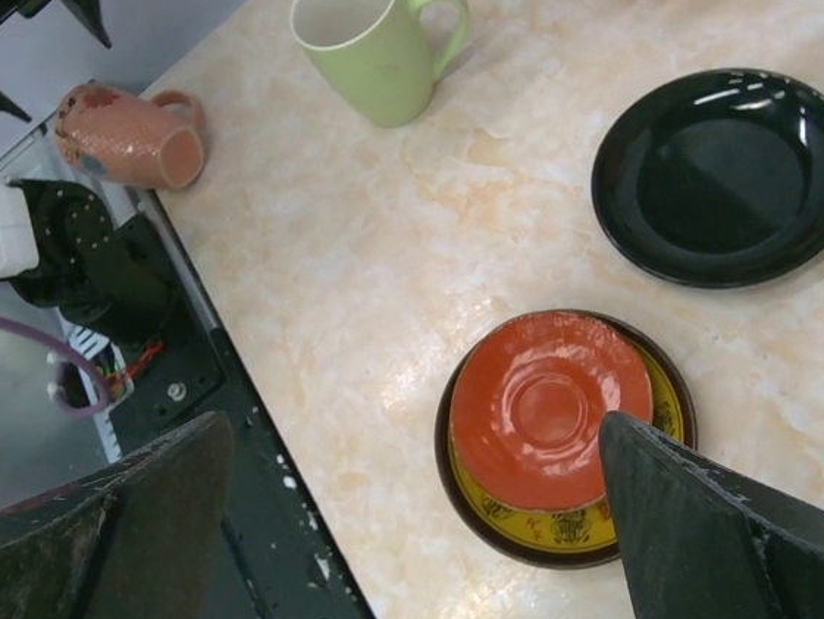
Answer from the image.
The side-to-side move that centers the gripper on the black plate at (x=718, y=174) is eighteen centimetres right.
For alignment with the red plate at (x=554, y=369), the direction of travel is right.
From the hand's current position, the light green mug is to the left.
The gap between the jaw tips and the patterned plate at (x=567, y=538) is about twenty-four centimetres.
The fingertips would come level with the black plate at (x=718, y=174) after a forward move of twenty-five centimetres.
The estimated depth of the red plate at (x=554, y=369) from the camera is thirty-eight centimetres.
